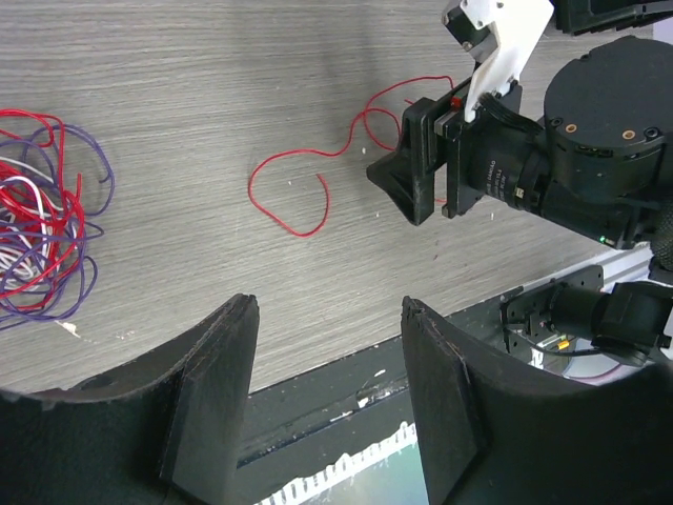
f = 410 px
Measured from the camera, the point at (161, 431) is 6.8 cm away.
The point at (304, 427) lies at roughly 38.8 cm from the camera.
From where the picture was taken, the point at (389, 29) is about 38.3 cm away.
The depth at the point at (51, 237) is 22.7 cm.
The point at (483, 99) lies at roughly 26.3 cm from the camera.
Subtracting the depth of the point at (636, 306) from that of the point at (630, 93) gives -25.6 cm.
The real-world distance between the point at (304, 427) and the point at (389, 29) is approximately 38.2 cm.
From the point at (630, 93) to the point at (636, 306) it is 34.2 cm.
